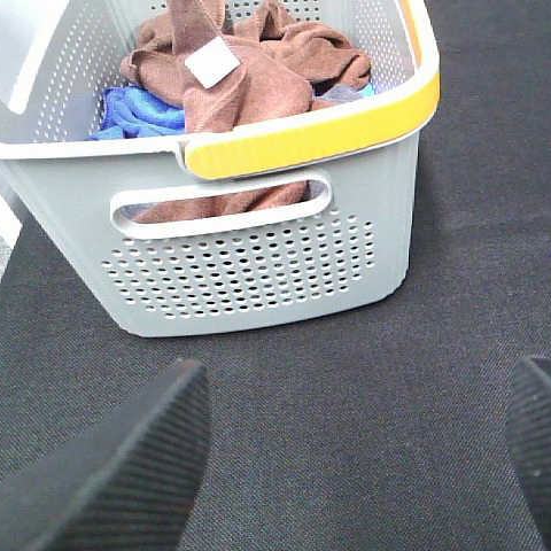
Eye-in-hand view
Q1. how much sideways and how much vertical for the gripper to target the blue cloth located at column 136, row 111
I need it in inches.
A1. 7.1 inches to the left and 0.4 inches up.

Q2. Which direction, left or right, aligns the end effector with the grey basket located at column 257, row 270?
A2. Left.

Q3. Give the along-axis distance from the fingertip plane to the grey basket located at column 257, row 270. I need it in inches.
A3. About 9.4 inches.

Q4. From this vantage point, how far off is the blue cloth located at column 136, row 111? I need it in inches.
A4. About 18.9 inches.

